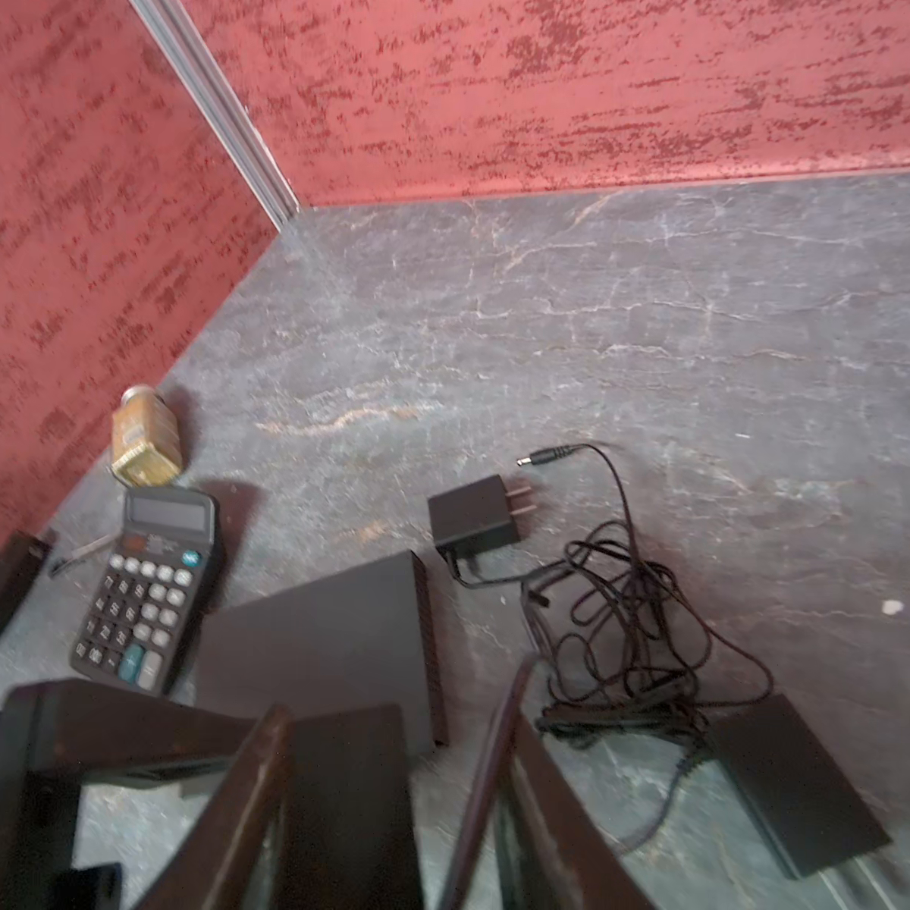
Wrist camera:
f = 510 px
If we only count the gripper's forward direction, how far is the plug at [471, 516] from the fingertips, in millimetres? No need to be exact. Number only.
Answer:
196
left or right to line up w/ the plug at [471, 516]?
Answer:
right
